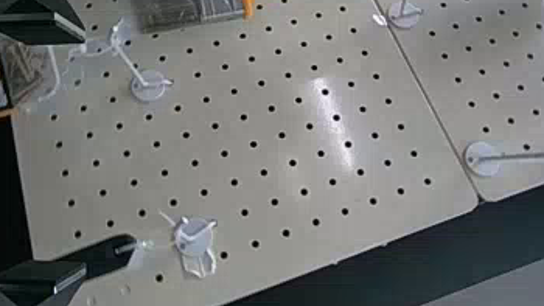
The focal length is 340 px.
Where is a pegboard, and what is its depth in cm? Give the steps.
Pixel: (289, 146)
Endpoints: (30, 226), (414, 82)
Size in pixels = √((414 − 30)² + (226 − 82)²) = 410 px
Actual size ≈ 39.3 cm
Distance from the camera = focal length × actual size ÷ size in pixels = 340 × 39.3 ÷ 410 = 32.6 cm
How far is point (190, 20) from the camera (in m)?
0.255
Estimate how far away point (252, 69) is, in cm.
34.5
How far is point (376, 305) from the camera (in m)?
0.324
